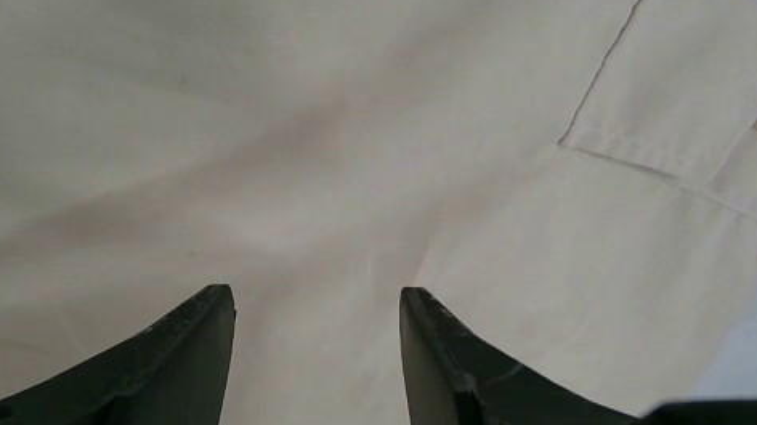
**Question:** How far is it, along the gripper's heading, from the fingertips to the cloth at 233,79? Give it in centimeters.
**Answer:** 8.1

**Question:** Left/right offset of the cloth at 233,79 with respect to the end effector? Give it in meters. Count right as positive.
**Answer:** -0.031

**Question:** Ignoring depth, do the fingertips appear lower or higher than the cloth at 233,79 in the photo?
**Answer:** lower

